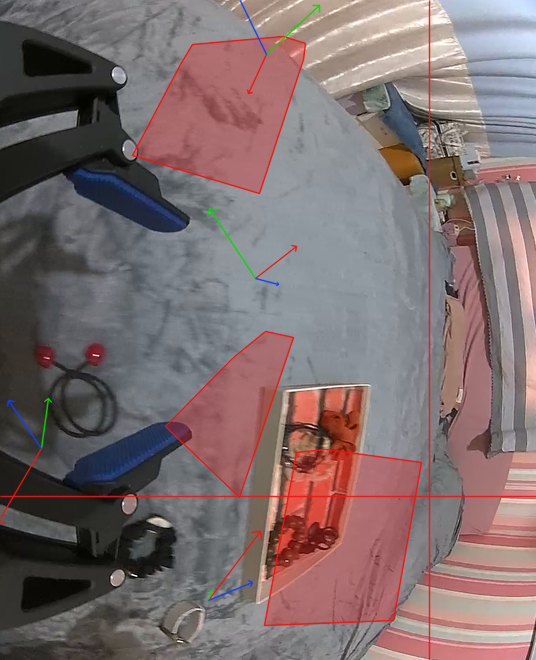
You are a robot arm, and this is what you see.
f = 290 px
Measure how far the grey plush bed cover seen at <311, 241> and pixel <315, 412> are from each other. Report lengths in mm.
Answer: 244
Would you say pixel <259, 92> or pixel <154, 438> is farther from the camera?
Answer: pixel <259, 92>
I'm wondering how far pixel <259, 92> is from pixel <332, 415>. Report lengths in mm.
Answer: 485
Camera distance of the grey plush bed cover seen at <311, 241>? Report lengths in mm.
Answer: 392
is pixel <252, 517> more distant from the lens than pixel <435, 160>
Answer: No
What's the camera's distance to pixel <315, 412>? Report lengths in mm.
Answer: 400
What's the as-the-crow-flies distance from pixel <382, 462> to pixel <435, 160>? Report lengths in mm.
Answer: 1907
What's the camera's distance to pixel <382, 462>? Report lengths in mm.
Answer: 639
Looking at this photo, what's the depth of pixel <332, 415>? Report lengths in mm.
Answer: 408
